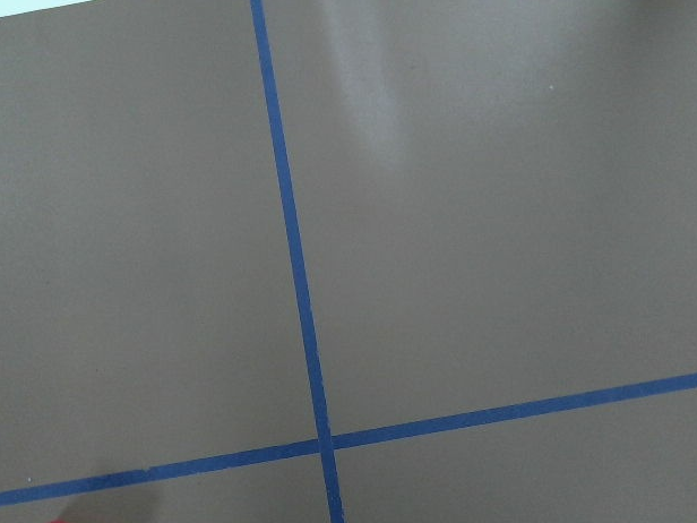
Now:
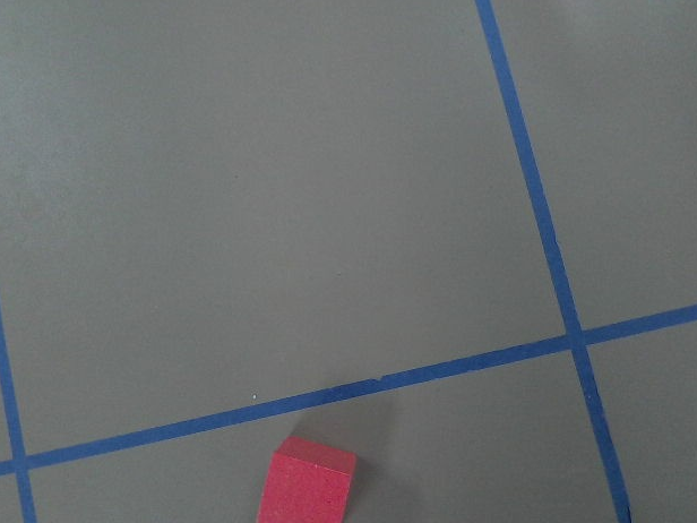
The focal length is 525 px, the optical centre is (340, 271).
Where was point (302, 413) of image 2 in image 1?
[72, 498]
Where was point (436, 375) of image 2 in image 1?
[198, 469]
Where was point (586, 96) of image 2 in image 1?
[355, 228]
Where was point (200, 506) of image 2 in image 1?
out of view
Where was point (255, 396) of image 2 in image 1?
[30, 479]
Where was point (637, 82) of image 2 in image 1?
[398, 219]
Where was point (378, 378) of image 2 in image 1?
[146, 469]
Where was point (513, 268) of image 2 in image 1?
[277, 375]
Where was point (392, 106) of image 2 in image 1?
[189, 221]
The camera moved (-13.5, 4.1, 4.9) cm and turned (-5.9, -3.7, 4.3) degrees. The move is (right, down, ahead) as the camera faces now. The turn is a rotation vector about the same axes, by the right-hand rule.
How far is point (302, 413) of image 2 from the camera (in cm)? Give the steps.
Match in image 1: (72, 498)
Lens distortion: small
Without the rotation = (72, 498) rotated by (5.9, 3.7, -4.3) degrees = (137, 448)
Shift in x = 137 - 302 = -165 px
Pixels from centre = 137 - 340 = -203 px
Depth = (focal length * move right - pixels from centre * move ahead) / shift = (525 * (-13.5) - (-203) * 4.9) / (-165) = (-7087.5 - (-994.7)) / (-165) = -6092.8 / (-165) = 36.9 cm
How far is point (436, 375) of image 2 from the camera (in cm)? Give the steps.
Match in image 1: (198, 469)
Lens distortion: small
Without the rotation = (198, 469) rotated by (5.9, 3.7, -4.3) degrees = (250, 415)
Shift in x = 250 - 436 = -186 px
Pixels from centre = 250 - 340 = -90 px
Depth = (focal length * move right - pixels from centre * move ahead) / shift = (525 * (-13.5) - (-90) * 4.9) / (-186) = (-7087.5 - (-441)) / (-186) = -6646.5 / (-186) = 35.7 cm
